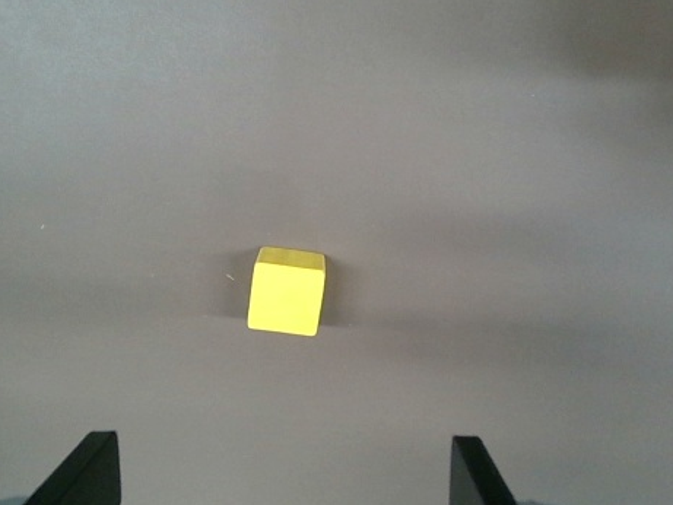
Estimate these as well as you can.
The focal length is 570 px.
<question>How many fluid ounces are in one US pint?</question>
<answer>16 fluid ounces</answer>
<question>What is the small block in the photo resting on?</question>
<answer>A plain grey surface</answer>
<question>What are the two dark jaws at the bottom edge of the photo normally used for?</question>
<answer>They are normally used to grip and pick up objects.</answer>
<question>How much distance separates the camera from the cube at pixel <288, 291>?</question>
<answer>~15.5 in</answer>
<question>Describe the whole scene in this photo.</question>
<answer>A single yellow block sits near the middle of a plain grey surface, with soft shadows on either side of it. Two black gripper fingers poke into view along the bottom edge. Apart from a few tiny specks, the rest of the surface is empty.</answer>
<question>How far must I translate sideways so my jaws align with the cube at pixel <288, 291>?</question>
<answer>0.6 in to the left</answer>
